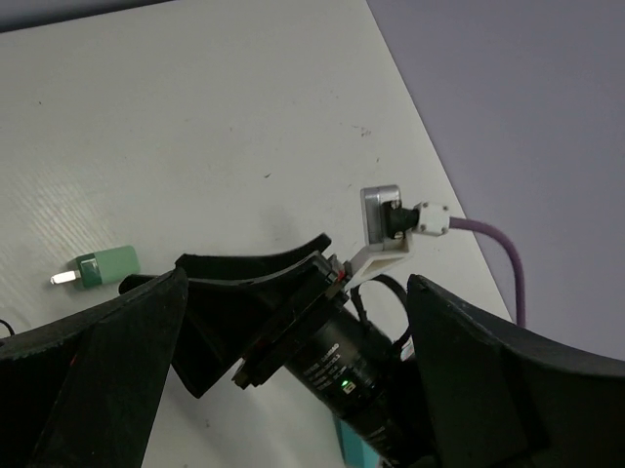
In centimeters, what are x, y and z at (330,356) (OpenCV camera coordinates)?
(1.2, 7.2, 22.8)

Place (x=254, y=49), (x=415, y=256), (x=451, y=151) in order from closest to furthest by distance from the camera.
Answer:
1. (x=254, y=49)
2. (x=415, y=256)
3. (x=451, y=151)

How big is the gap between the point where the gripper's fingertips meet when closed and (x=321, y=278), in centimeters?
5.3

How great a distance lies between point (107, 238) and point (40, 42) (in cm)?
18.2

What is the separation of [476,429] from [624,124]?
2.087 feet

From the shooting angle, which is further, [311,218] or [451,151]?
[451,151]

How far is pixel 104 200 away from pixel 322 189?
0.274 m

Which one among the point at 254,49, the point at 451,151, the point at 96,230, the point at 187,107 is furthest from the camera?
the point at 451,151

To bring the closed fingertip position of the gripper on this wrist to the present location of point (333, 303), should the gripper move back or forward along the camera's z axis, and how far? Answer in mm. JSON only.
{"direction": "forward", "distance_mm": 66}

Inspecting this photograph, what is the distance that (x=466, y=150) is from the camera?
2.306 ft

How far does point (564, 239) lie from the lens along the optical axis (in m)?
0.673

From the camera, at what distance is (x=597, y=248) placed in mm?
645

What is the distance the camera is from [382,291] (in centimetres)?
57.3

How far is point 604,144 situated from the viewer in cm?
56.1

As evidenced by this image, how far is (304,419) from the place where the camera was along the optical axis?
17.74 inches

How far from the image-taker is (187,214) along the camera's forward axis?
0.398m

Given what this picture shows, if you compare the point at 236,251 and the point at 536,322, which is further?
the point at 536,322

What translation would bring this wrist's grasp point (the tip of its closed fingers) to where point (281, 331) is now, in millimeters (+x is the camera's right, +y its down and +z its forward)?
(-11, 36, 66)

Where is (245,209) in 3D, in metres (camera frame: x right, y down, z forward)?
(-0.076, -0.032, 0.443)

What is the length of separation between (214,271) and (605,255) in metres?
0.676

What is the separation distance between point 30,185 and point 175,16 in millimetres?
244

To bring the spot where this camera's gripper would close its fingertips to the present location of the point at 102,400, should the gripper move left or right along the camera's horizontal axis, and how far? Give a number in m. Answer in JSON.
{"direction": "left", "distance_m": 0.044}

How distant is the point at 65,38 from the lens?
0.347m

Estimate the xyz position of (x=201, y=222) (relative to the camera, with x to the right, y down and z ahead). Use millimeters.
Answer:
(-116, -15, 406)

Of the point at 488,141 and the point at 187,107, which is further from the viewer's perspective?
the point at 488,141

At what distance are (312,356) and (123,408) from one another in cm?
14.0

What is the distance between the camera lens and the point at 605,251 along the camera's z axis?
63.8 centimetres
